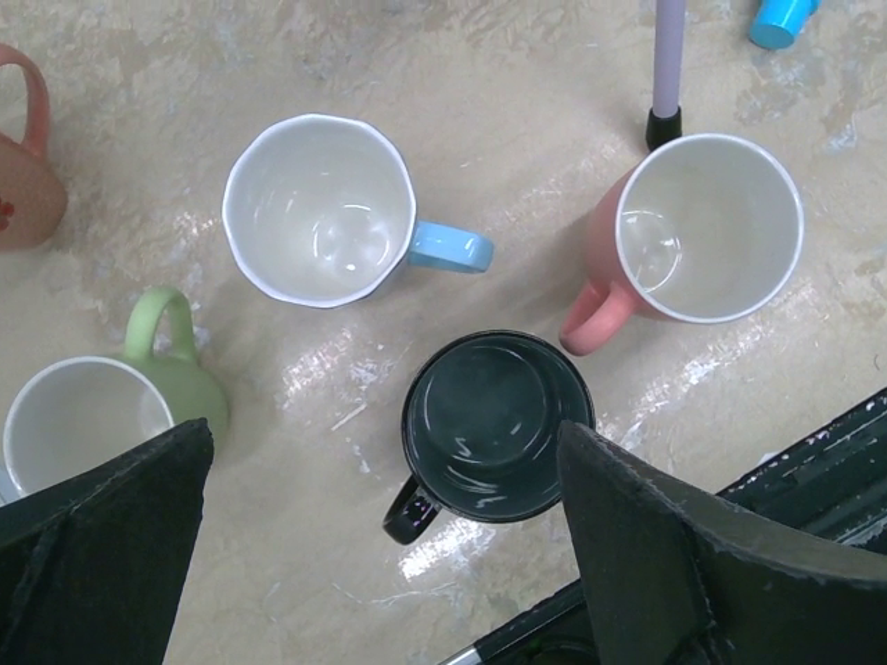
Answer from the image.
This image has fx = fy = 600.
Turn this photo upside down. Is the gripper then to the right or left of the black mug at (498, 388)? right
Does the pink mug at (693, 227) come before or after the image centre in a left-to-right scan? after
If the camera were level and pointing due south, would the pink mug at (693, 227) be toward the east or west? west
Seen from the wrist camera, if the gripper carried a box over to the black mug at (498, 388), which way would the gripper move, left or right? right
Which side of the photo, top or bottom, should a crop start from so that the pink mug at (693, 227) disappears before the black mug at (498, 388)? top
